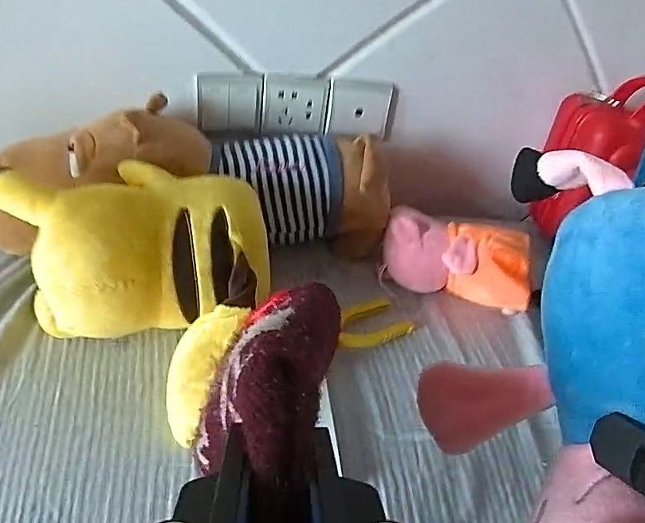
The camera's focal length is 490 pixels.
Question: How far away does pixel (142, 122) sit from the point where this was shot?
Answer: 18.6 inches

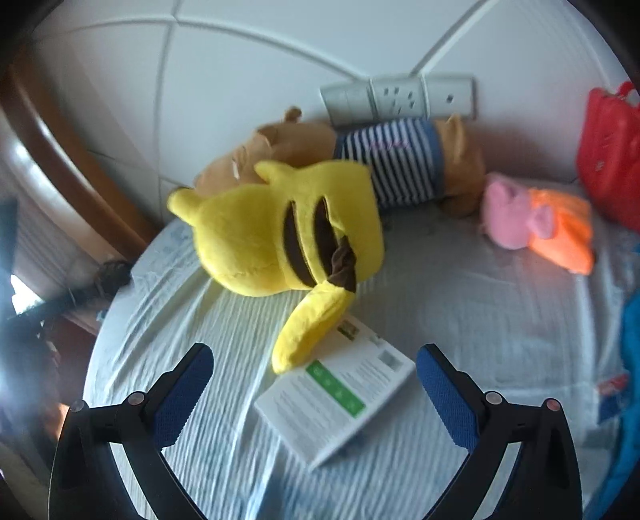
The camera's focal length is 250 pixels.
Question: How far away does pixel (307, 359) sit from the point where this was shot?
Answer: 10.2 inches

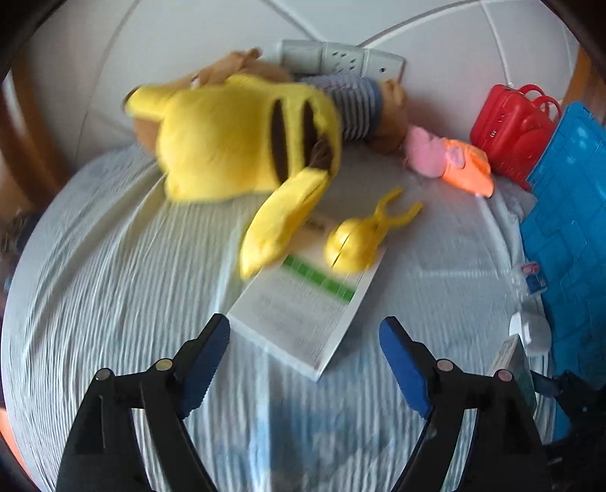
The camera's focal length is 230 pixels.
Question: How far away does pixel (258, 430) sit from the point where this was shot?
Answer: 6.5 inches

